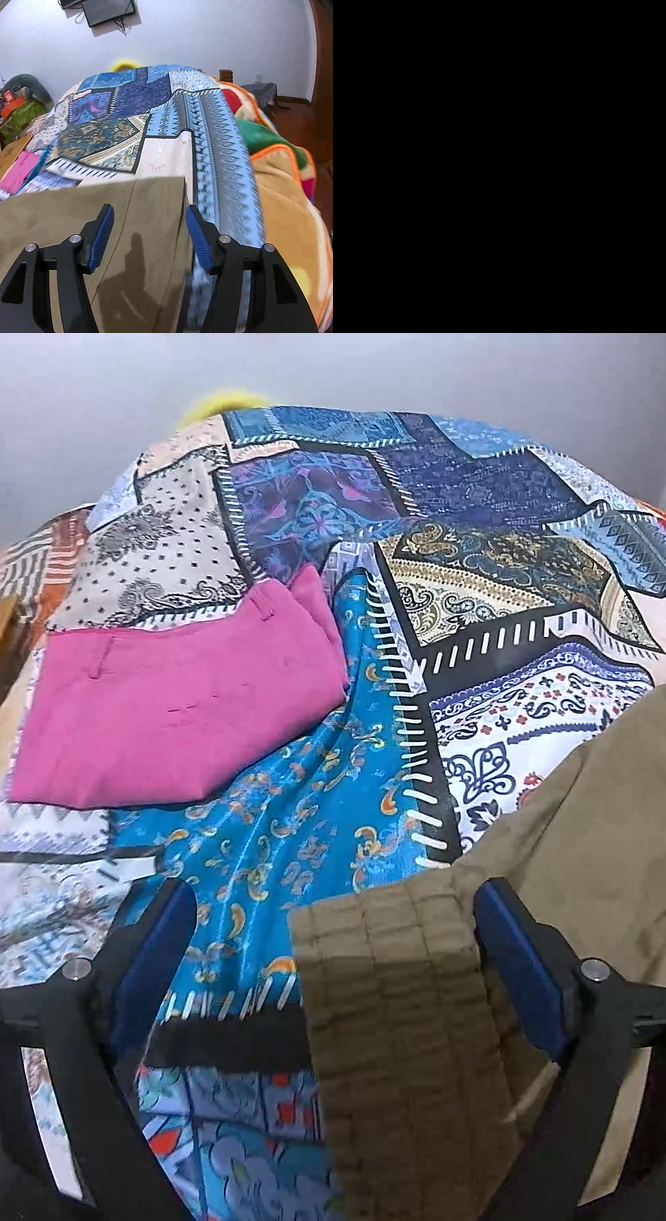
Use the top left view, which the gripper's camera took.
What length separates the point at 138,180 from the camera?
0.196m

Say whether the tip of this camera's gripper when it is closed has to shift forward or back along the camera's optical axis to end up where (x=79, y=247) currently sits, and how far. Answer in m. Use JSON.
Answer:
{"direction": "back", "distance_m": 0.064}

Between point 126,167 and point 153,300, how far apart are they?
0.633ft

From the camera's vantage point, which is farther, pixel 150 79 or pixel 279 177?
pixel 150 79

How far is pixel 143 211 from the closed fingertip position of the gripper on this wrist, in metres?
0.043

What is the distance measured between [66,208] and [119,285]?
110mm

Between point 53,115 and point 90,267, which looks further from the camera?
point 53,115

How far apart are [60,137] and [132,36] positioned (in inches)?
46.56

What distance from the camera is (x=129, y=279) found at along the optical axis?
11.4 centimetres

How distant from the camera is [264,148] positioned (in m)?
0.217

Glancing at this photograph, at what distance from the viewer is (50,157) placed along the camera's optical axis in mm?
256

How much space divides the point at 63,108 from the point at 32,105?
111.5cm

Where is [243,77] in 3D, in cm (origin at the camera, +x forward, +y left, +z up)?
(122.3, -77.0, 85.8)

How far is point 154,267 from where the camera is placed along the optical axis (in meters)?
0.125

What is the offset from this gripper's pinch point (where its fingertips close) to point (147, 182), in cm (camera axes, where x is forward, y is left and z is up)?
(6.8, 1.0, 1.9)

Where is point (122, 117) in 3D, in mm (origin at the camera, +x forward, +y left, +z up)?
(317, 90, 104)

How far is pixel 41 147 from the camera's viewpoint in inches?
16.91

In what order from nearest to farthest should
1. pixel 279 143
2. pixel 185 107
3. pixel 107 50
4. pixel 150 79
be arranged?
pixel 279 143, pixel 185 107, pixel 150 79, pixel 107 50

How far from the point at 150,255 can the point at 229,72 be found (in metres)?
0.853

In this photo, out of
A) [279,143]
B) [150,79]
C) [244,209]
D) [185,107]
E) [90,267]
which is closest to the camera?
[90,267]

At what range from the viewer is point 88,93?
0.504 metres

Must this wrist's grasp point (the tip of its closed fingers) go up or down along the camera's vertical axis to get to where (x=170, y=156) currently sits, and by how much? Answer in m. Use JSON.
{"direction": "up", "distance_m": 0.055}

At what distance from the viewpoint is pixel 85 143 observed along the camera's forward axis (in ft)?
0.844

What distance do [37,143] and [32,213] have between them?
0.448 m

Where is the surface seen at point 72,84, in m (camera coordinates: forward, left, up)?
(1.165, 0.862, 0.795)

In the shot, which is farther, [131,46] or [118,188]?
[131,46]

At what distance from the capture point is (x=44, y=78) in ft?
3.417
